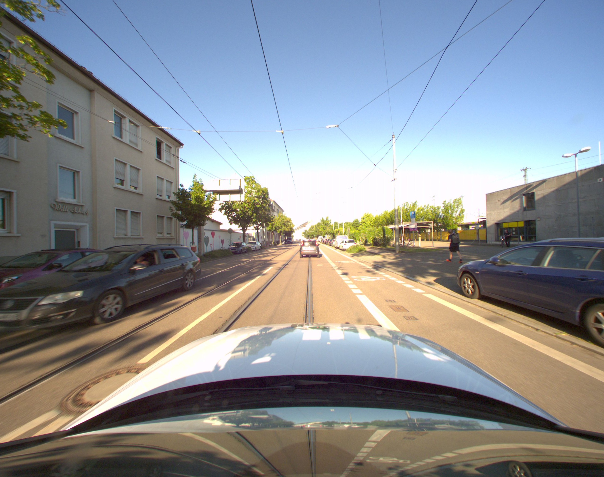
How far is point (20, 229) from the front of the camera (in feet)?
31.1

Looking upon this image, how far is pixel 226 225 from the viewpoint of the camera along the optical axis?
56939mm

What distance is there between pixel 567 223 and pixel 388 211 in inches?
2089

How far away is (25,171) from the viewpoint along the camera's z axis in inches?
380

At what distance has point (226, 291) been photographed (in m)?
6.80

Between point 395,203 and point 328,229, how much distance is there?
45569 millimetres

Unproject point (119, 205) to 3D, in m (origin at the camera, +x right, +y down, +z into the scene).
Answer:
(-11.91, -1.99, 14.40)

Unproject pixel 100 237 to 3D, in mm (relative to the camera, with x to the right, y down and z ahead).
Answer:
(-11912, 24, 13063)

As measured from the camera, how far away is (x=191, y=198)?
18446 mm

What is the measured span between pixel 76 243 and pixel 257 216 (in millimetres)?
21575

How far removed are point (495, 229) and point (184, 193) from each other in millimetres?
35734

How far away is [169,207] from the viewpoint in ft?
55.4

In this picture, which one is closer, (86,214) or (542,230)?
(86,214)

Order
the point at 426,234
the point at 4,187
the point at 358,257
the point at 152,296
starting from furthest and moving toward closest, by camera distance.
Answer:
the point at 426,234, the point at 358,257, the point at 4,187, the point at 152,296

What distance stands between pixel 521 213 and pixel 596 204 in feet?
21.9

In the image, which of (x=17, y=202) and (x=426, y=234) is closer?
(x=17, y=202)

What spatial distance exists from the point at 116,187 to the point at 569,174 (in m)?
36.6

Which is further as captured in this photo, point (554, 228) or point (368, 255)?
point (554, 228)

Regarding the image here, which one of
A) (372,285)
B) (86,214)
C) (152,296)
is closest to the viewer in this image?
(152,296)

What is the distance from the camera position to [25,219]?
31.7 ft

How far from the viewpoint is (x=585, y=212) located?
1960 centimetres

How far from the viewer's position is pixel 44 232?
10.3 meters

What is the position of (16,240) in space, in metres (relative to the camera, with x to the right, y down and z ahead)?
(-11.97, 0.12, 9.35)
